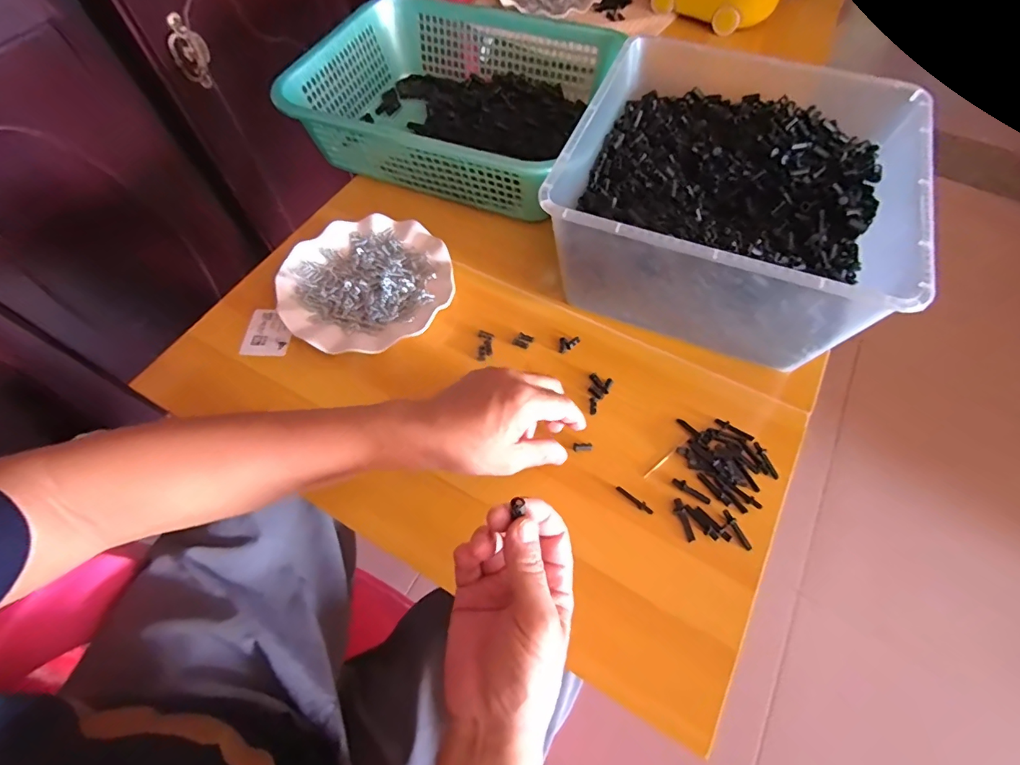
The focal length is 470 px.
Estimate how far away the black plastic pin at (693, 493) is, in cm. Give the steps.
Opposite edges: (673, 478), (708, 504)
Physical span ~ 3.8 cm
Span in the image = sqrt((708 - 673)**2 + (504 - 478)**2) = 44 px
Depth = focal length * physical span / span in the image = 470 * 3.8 / 44 = 40.6 cm
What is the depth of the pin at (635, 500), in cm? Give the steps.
Opposite edges: (617, 486), (651, 514)
Physical span ~ 3.8 cm
Span in the image = sqrt((651 - 617)**2 + (514 - 486)**2) = 44 px
Depth = focal length * physical span / span in the image = 470 * 3.8 / 44 = 40.6 cm
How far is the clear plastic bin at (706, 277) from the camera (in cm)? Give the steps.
Opposite edges: (539, 204), (932, 204)
Physical span ~ 40.3 cm
Span in the image = 932 - 539 = 393 px
Depth = focal length * physical span / span in the image = 470 * 40.3 / 393 = 48.2 cm
